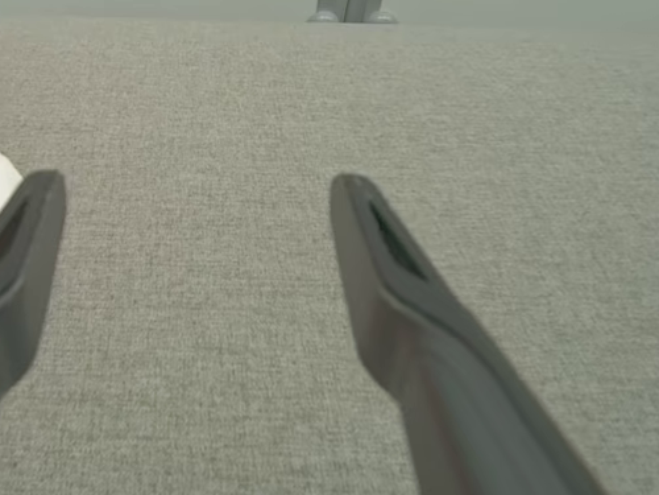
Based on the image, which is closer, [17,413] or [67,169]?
[17,413]

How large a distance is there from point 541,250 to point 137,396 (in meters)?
0.15

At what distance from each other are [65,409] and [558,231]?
0.617 feet

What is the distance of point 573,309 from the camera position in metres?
0.24

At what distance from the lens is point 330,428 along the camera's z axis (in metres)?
0.19

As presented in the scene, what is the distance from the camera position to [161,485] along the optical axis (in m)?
0.17

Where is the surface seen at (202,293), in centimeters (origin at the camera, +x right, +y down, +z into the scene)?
(-4.2, 1.6, 21.6)

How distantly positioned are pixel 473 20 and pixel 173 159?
23.40 inches

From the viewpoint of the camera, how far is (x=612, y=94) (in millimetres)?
360

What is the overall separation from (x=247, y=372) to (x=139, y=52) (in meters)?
0.22

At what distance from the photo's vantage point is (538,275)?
0.25 metres

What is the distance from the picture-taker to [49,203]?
0.294 ft

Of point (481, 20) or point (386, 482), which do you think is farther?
point (481, 20)

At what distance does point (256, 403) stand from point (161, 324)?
3.9 cm

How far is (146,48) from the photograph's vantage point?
345mm

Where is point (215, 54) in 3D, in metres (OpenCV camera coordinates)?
(-0.061, -0.106, 0.344)

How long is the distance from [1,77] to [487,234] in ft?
0.79

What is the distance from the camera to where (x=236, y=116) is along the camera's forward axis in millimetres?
295

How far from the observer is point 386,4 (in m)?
0.73

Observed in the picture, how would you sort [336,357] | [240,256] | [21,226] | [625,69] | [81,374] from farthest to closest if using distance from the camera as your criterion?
1. [625,69]
2. [240,256]
3. [336,357]
4. [81,374]
5. [21,226]

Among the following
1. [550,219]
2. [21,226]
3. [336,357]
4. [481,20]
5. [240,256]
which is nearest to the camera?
[21,226]

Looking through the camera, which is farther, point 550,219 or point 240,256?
point 550,219

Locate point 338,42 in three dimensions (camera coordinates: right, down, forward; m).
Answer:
(0.006, -0.119, 0.375)
